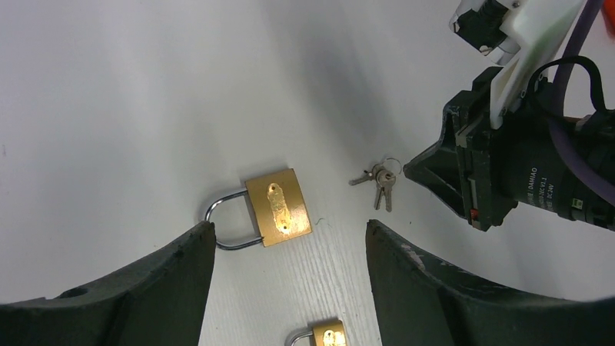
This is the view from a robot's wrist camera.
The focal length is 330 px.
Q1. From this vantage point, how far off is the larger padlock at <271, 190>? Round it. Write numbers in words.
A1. Thirty-two centimetres.

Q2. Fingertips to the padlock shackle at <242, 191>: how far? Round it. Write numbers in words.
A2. Eighteen centimetres.

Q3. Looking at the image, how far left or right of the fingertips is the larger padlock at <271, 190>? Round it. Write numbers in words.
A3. Left by two centimetres.

